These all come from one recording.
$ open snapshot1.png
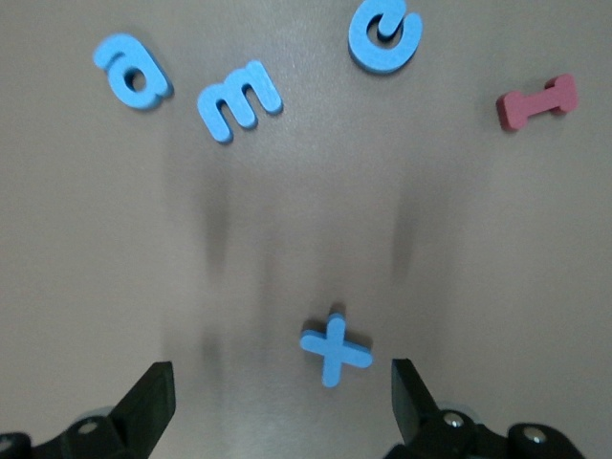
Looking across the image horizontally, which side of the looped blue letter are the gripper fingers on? right
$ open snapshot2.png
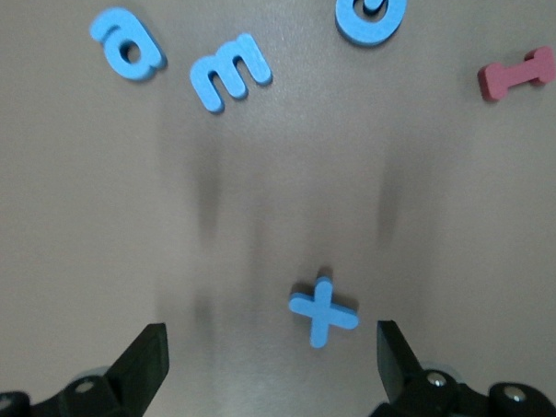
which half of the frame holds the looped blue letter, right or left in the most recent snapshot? left
